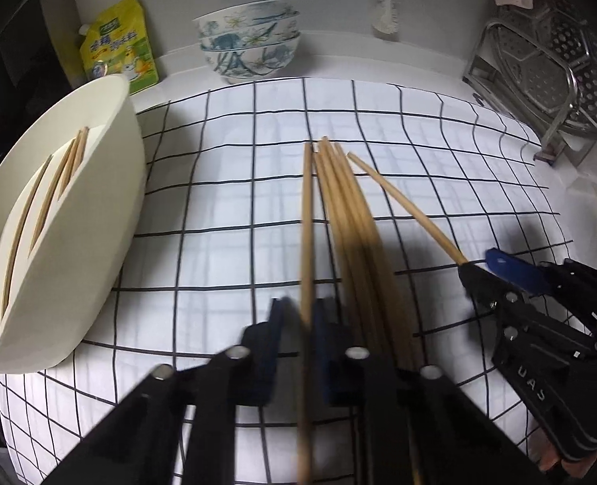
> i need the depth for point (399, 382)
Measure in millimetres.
around 66 millimetres
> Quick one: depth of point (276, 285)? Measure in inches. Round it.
around 5 inches
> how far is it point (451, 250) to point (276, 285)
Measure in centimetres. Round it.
around 12 centimetres
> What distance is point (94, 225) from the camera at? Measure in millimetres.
around 91 millimetres
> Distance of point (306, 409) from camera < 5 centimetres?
no
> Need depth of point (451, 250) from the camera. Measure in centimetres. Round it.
around 15 centimetres
